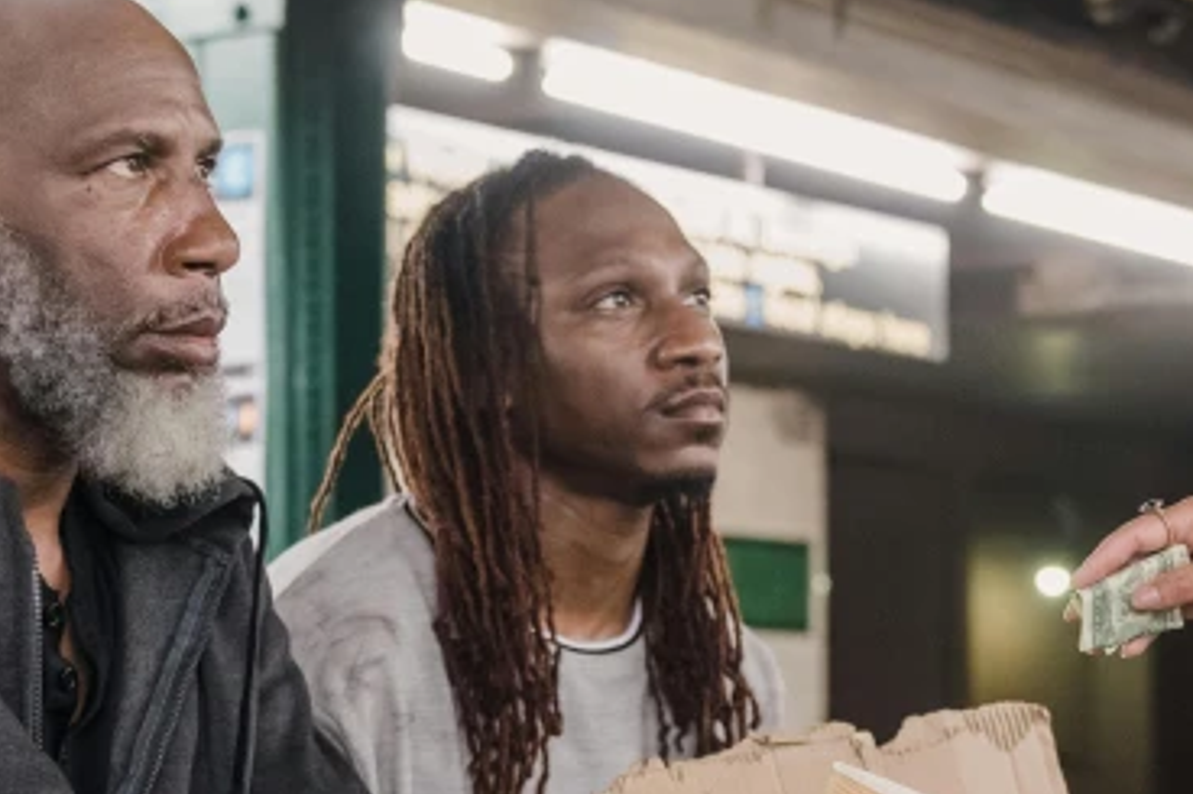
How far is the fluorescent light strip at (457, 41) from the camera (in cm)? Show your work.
Opposite edges: (401, 27), (515, 59)
Physical size ≈ 27.8 cm
Apparent size = sqrt((515 - 401)^2 + (59 - 27)^2) = 118 px
Focal length ≈ 2860 px
Distance = focal length * physical size / apparent size = 2860 * 27.8 / 118 = 673.8 cm
